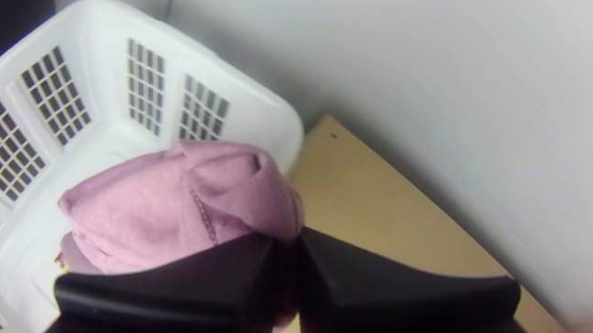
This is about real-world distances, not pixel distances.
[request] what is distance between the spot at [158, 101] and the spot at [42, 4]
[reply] It comes to 85.5 centimetres.
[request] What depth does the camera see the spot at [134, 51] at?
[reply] About 41.5 centimetres.
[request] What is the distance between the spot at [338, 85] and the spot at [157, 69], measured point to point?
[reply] I get 31.1 centimetres.
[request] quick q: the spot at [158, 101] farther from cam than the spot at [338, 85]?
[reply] No
